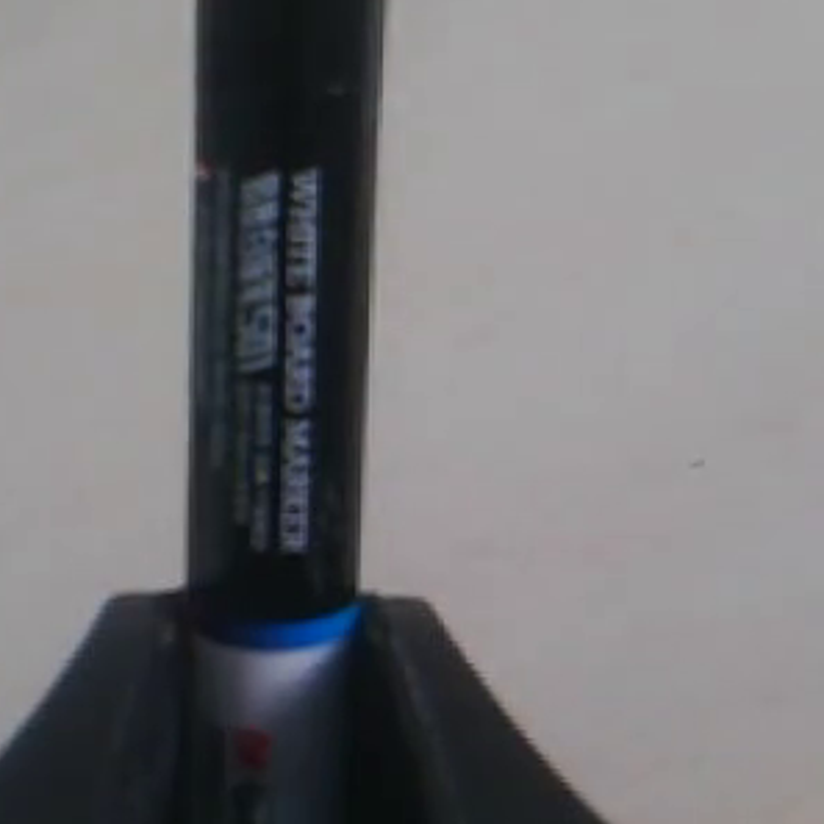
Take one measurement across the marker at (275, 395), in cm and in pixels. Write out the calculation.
Real size ≈ 1.3 cm
Edges: (192, 393), (361, 398)
Apparent size = √((361 - 192)² + (398 - 393)²) = 169 px
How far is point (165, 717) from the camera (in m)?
0.10
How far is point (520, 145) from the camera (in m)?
0.44
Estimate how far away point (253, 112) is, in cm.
9.4
